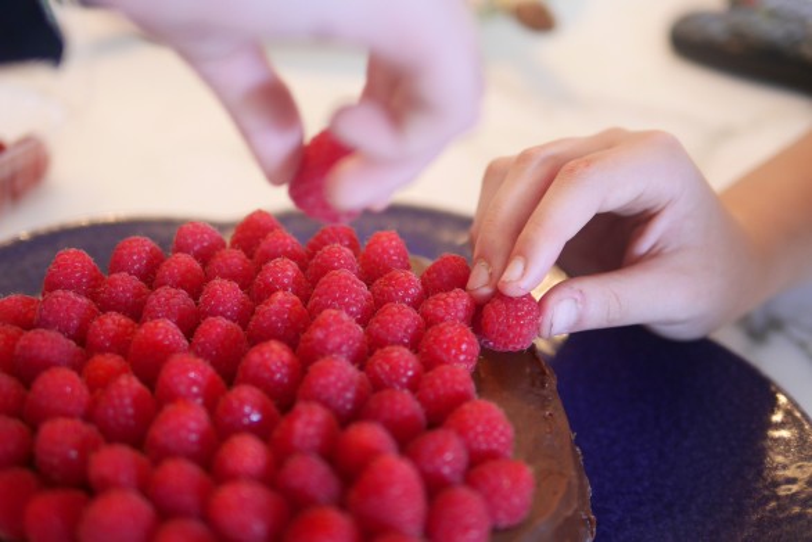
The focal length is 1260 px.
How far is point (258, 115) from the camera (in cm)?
28.9
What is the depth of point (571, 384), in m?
0.41
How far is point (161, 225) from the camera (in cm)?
46.0
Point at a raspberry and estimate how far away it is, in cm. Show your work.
Location: (318, 178)
Edge pixels: (316, 219), (322, 130)
Size in the image = √((322 − 316)² + (219 − 130)²) = 89 px
Physical size ≈ 2.2 cm
Depth = focal length × physical size / size in the image = 1260 × 2.2 / 89 = 31.1 cm
